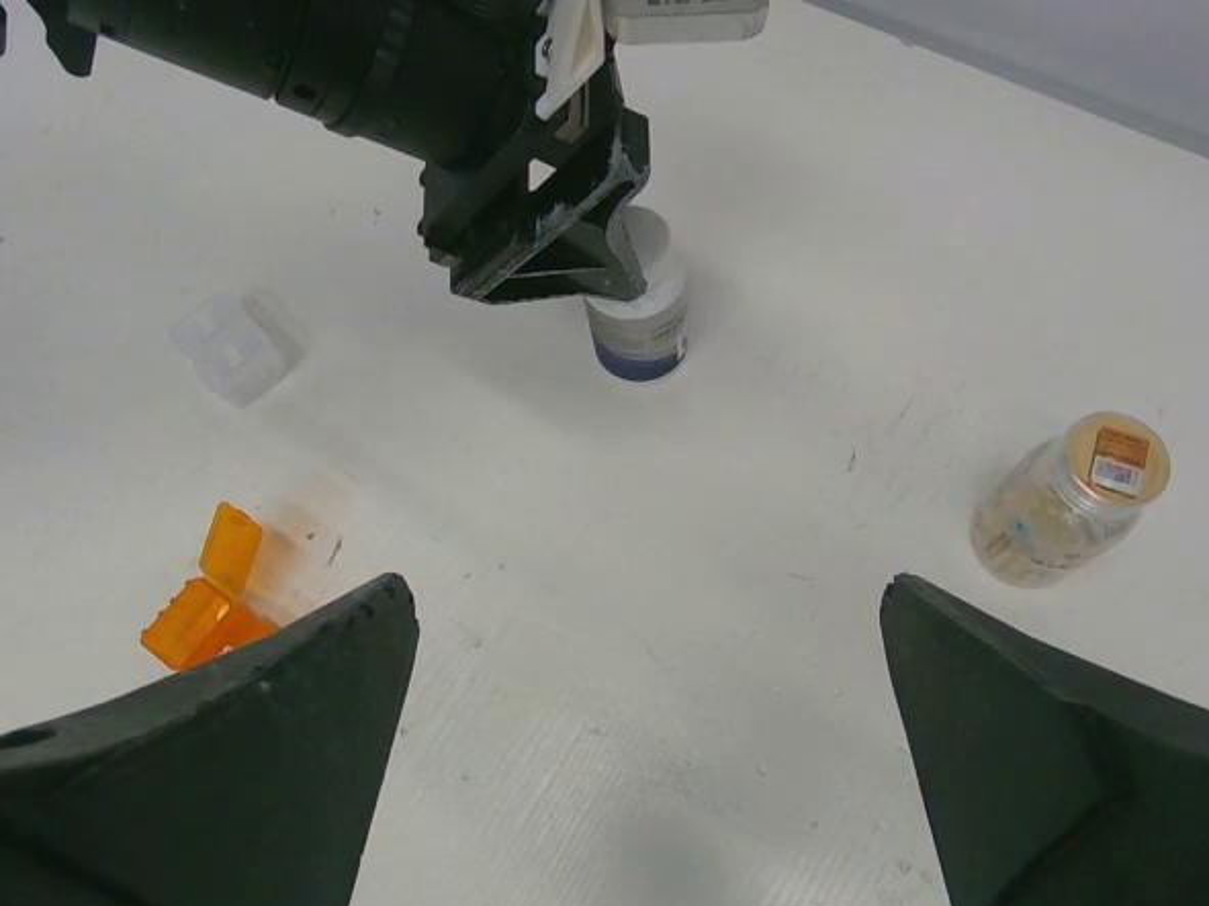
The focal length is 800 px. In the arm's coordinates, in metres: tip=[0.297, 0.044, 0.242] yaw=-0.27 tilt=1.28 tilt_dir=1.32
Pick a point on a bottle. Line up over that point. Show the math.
Bottle: at (1075, 495)
Where the gripper would land: (679, 732)
Error right in the picture ≈ 0.152 m
Error up in the picture ≈ 0.075 m
Picture right, in the arm's axes = (cos(yaw), sin(yaw)) = (cos(-0.27), sin(-0.27)) = (0.964, -0.267)
Picture up, in the arm's axes = (-sin(yaw), cos(yaw)) = (0.267, 0.964)
Move = error right × picture right + error up × picture up = 0.152 × (0.964, -0.267) + 0.075 × (0.267, 0.964) = (0.167, 0.032) m
Goal = tip + move = (0.297, 0.044) + (0.167, 0.032) = (0.464, 0.076) m
Distance to move = √(0.167² + 0.032²) = 0.170 m
Lined up before the move (within 0.02 m)? 0.170 ≥ 0.02, so no
